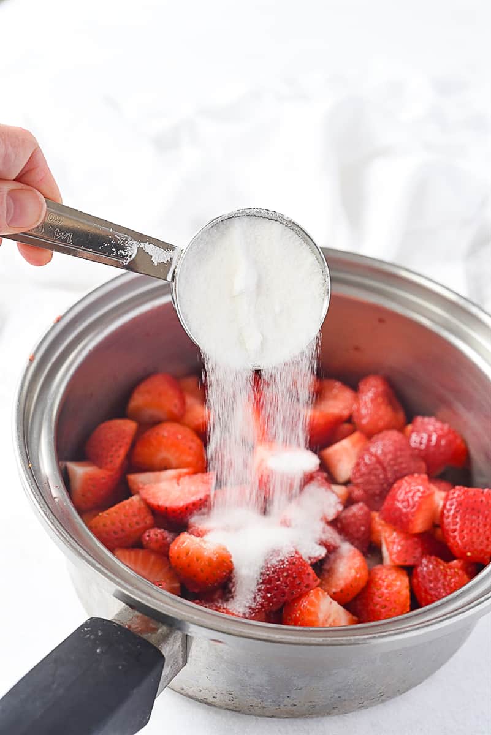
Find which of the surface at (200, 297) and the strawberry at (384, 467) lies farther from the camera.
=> The strawberry at (384, 467).
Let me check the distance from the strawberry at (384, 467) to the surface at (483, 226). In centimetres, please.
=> 16.9 cm.
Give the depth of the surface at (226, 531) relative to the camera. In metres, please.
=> 0.449 m.
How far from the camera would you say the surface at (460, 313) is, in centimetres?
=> 47.9 cm.
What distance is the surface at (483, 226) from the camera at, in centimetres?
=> 59.4 cm.
